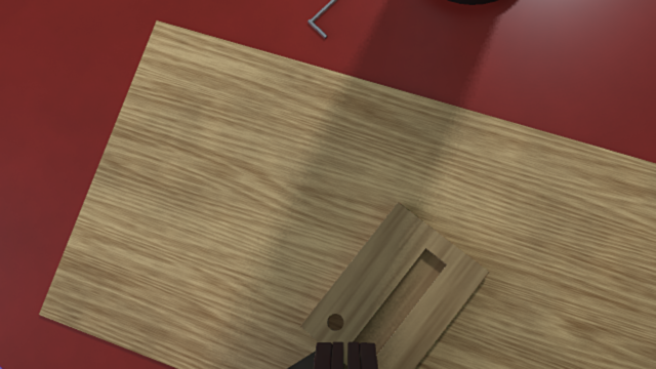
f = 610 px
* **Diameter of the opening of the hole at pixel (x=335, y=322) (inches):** 0.4 inches
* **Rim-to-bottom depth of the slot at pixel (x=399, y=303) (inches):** 0.3 inches
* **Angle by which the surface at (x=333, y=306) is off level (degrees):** 0°
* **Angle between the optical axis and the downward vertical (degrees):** 12°
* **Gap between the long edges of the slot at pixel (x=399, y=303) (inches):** 0.6 inches
